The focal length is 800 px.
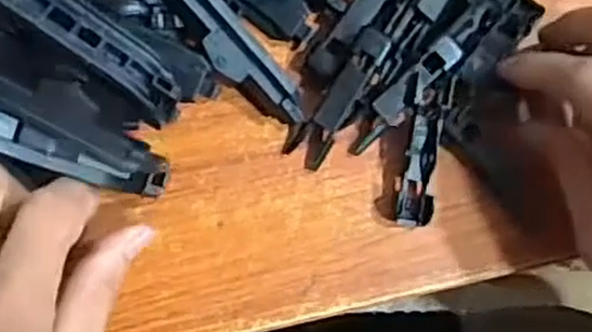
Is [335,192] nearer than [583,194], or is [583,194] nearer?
[583,194]

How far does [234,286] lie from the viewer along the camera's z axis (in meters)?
0.286

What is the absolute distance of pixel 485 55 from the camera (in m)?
0.299

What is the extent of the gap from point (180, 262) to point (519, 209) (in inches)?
5.02

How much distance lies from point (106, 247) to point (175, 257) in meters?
0.038

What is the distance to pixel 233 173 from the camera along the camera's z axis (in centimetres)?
29.5

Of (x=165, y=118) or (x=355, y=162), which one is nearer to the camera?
(x=165, y=118)

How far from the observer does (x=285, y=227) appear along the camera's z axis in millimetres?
293

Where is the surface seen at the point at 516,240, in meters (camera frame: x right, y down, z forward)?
(0.084, 0.028, 0.297)

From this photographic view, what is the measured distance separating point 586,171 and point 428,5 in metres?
0.084

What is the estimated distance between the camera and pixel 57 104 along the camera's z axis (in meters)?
0.255

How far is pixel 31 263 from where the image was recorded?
0.220 meters

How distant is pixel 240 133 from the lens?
0.298 m

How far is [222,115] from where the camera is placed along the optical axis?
298 millimetres

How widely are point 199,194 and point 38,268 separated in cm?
8.1

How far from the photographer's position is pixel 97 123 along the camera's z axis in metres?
0.260

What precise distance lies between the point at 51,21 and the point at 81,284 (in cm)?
8.1

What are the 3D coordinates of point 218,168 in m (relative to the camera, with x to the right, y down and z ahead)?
(-0.028, 0.001, 0.294)

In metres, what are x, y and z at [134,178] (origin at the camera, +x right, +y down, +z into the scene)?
(-0.055, 0.004, 0.275)

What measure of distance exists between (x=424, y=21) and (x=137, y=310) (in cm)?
14.8
